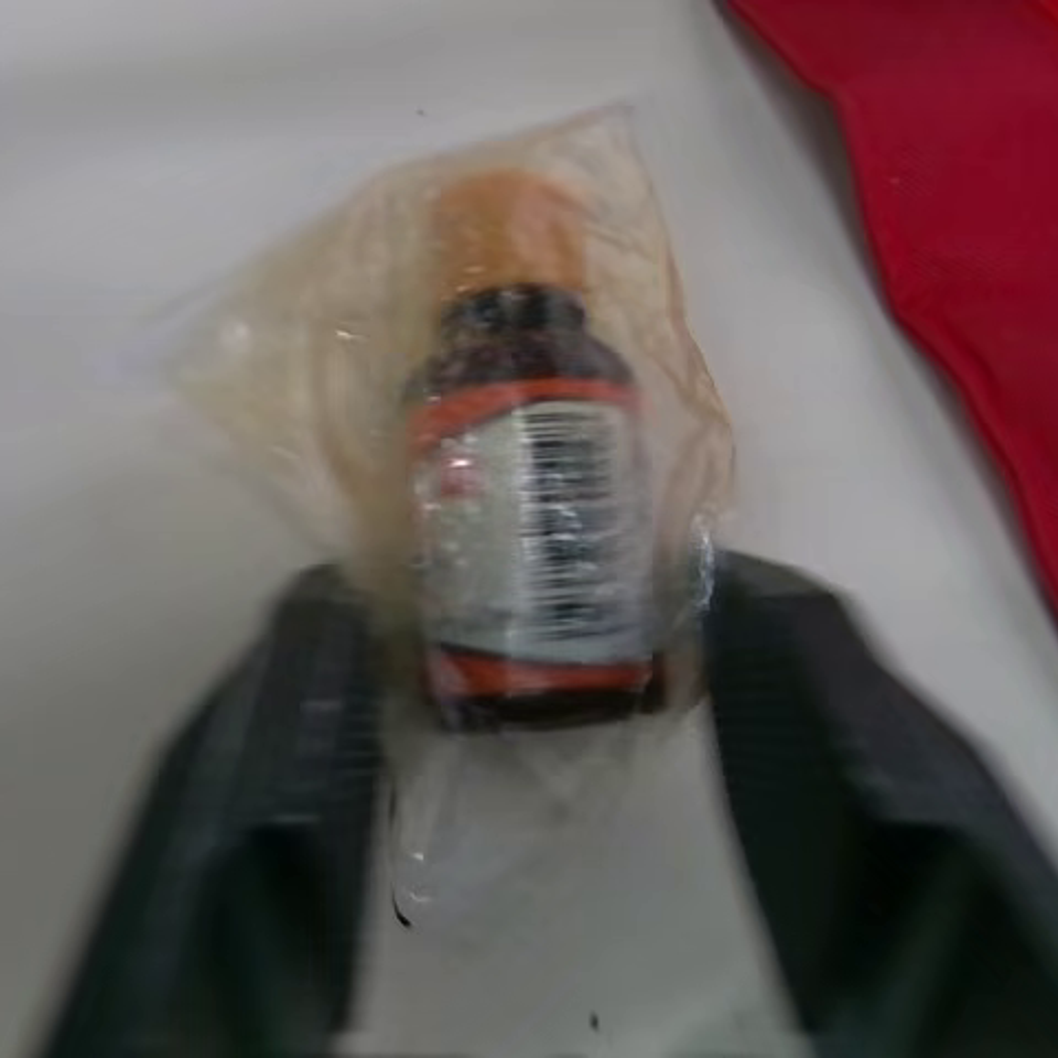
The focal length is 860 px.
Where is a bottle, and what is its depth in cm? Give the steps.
Location: (536, 549)
Opposite edges: (410, 455), (641, 441)
Size in pixels = sqrt((641 - 410)**2 + (455 - 441)**2) = 231 px
Real size ~ 2.5 cm
Depth = focal length * real size / size in pixels = 860 * 2.5 / 231 = 9.3 cm
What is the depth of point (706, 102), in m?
0.122
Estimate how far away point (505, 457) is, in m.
0.084
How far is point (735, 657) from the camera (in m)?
0.093
